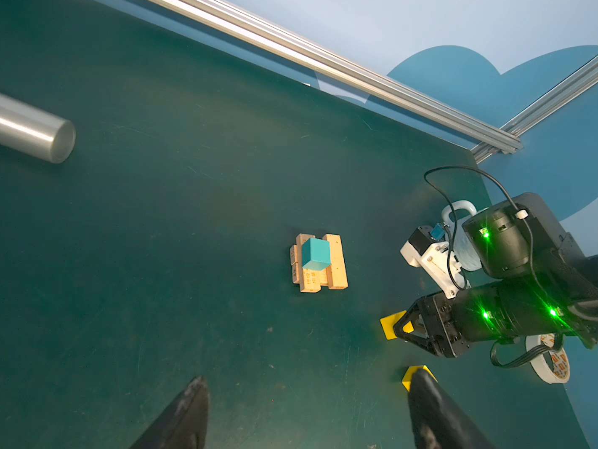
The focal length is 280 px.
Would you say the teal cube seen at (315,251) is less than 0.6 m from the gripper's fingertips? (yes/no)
Yes.
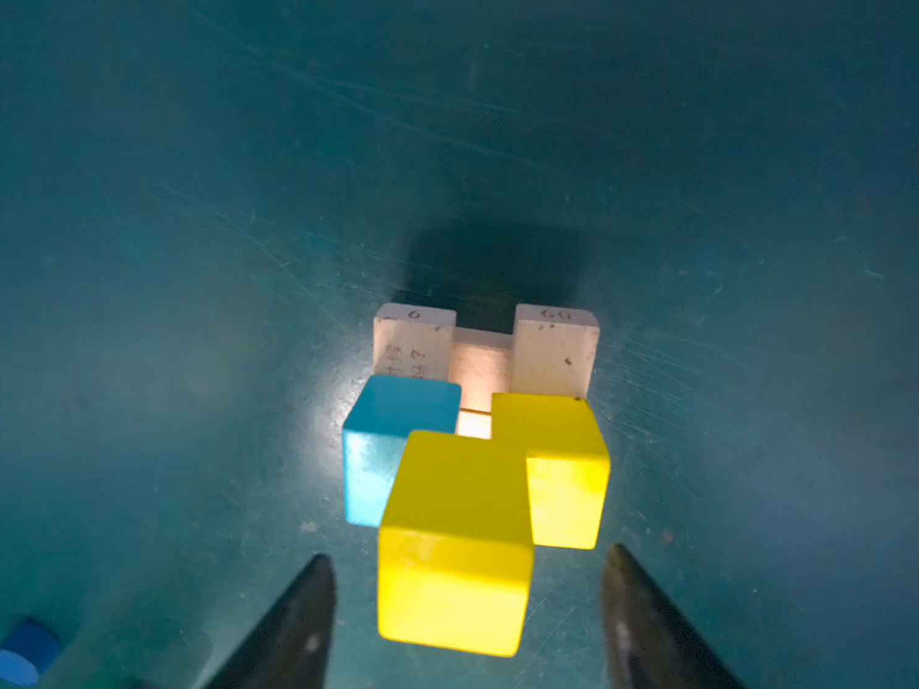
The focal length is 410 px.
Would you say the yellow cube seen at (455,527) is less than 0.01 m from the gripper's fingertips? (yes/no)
No.
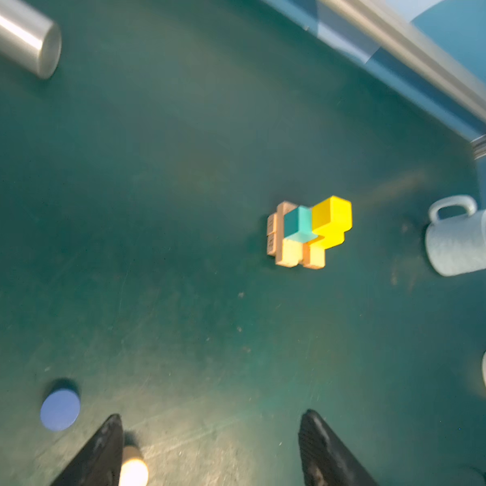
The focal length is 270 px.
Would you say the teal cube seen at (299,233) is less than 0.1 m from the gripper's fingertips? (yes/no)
No.
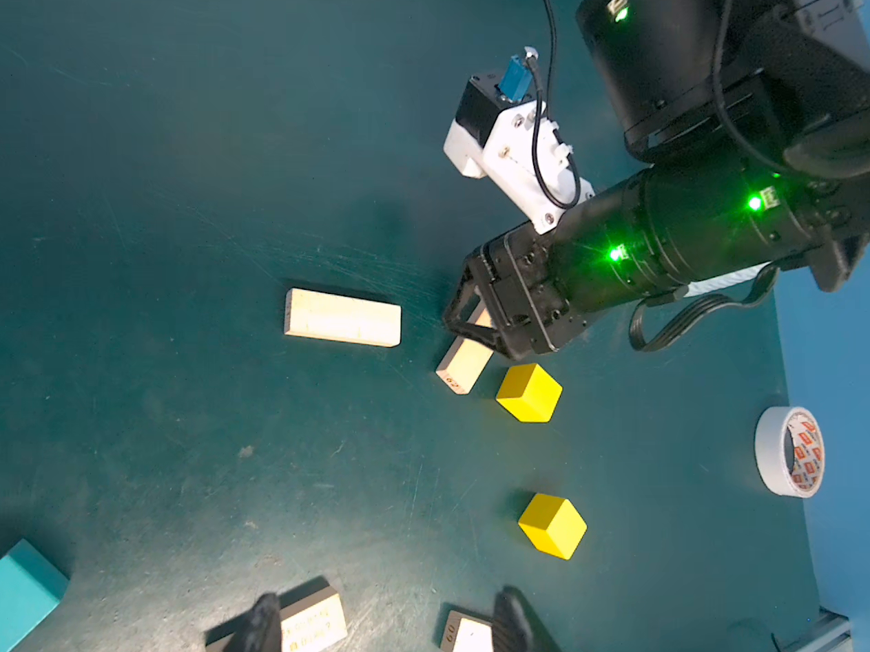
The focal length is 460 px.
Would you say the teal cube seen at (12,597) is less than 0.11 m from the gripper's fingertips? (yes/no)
No.
